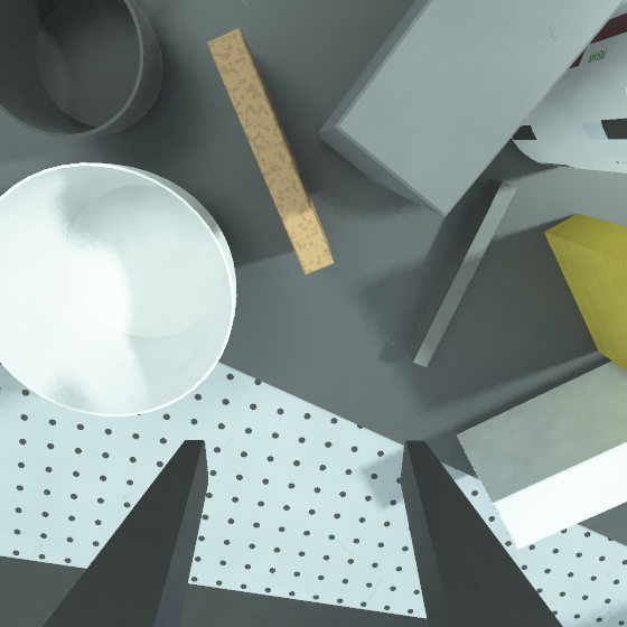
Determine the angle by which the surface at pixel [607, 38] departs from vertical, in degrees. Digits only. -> 0
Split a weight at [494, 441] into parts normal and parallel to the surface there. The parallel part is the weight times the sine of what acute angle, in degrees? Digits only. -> 90
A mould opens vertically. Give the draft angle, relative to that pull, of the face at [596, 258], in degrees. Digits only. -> 0
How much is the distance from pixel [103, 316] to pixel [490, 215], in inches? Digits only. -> 8.6
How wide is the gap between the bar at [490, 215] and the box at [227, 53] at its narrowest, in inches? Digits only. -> 2.7
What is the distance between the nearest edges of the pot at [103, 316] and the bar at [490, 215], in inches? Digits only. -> 4.2
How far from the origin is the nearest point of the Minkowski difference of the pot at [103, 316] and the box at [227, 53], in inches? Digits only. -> 1.1
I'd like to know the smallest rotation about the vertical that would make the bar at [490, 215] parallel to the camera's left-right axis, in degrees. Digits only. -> 68
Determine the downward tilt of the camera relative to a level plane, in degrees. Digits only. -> 73
